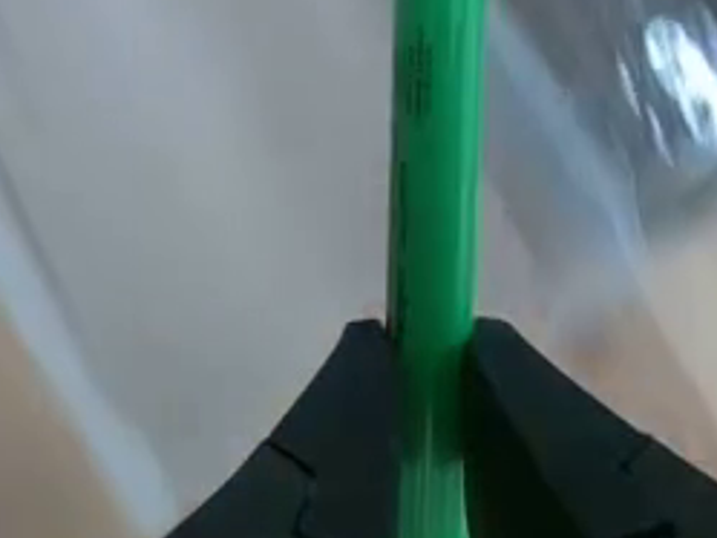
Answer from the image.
Input: In this image, is pixel 277,260 over 55 centimetres away from the camera?
Output: no
Input: What's the depth of the green pen near 439,133 in this frame? No need to be exact.
Output: 9 centimetres
Input: Tell me the distance from the camera to pixel 300,447. No need to be exact.
Output: 7 centimetres
Input: What is the depth value of pixel 470,116? No need to be exact.
Output: 10 centimetres
Input: For this image, is the camera closer to pixel 370,487 or not, when compared with pixel 272,421?
Output: yes
Input: What's the distance from my viewpoint to pixel 695,320? No need to be exact.
Output: 28 centimetres
Input: Quick one: depth of pixel 217,214? No need to be exact.
Output: 23 centimetres
